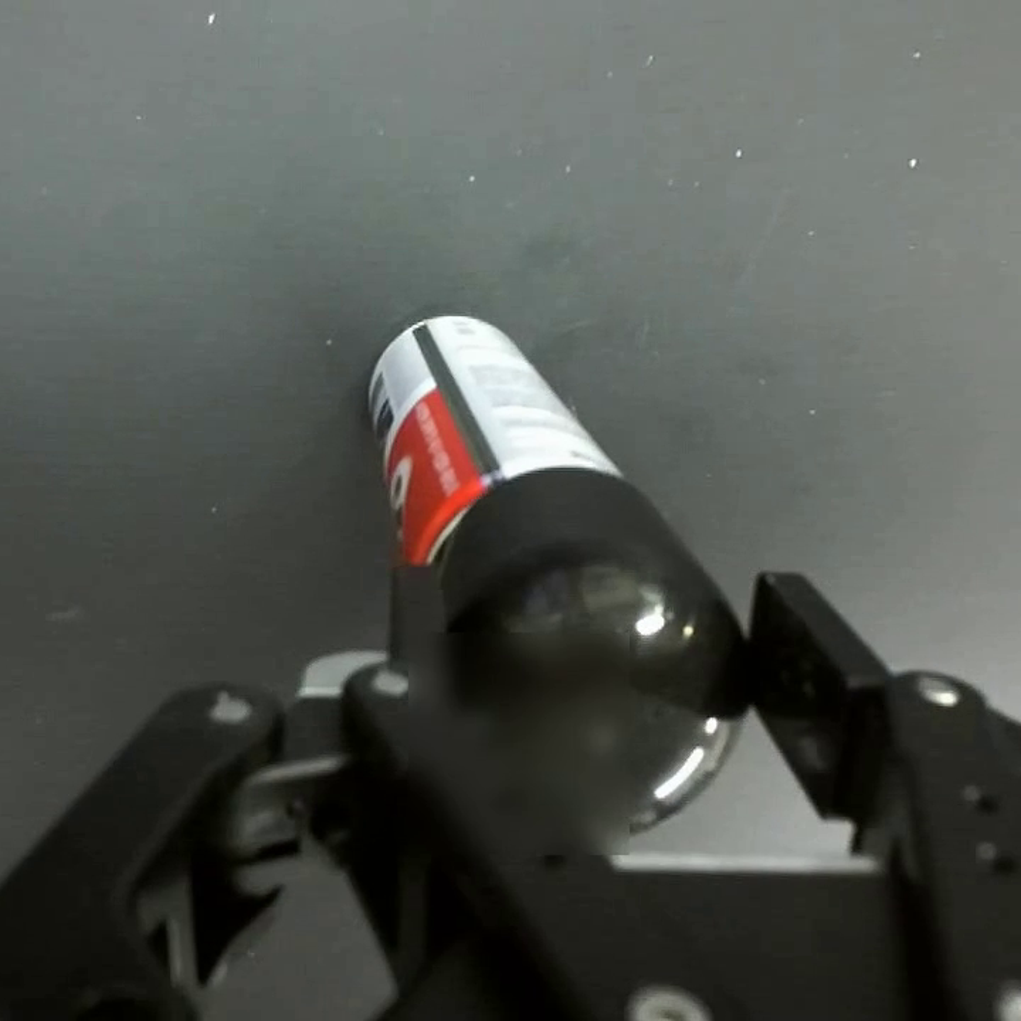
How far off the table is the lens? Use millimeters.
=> 325
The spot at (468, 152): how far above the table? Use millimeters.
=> 0
